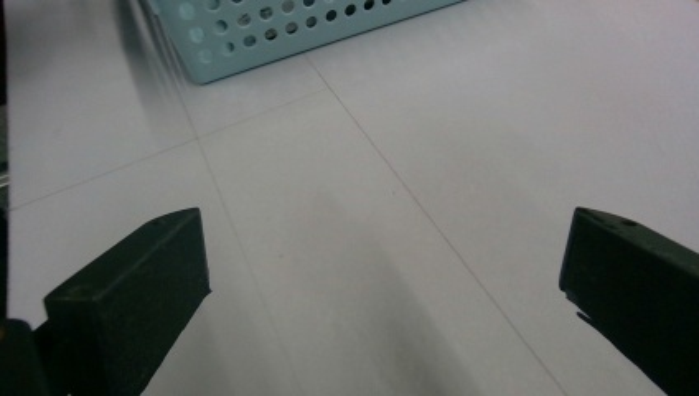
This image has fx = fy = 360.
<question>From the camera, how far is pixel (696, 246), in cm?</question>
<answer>17.5 cm</answer>
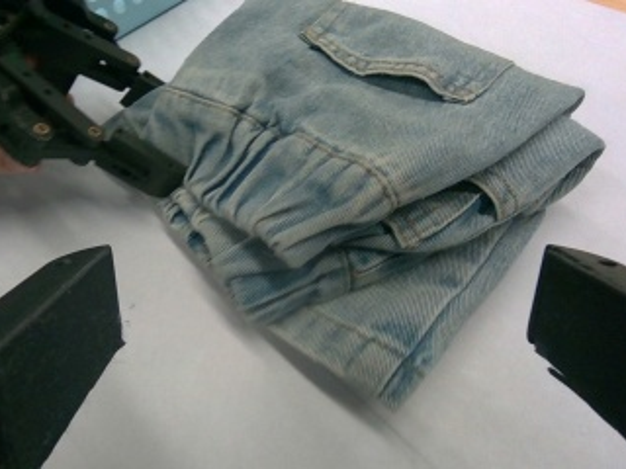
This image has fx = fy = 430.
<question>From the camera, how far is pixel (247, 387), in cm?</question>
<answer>17.5 cm</answer>
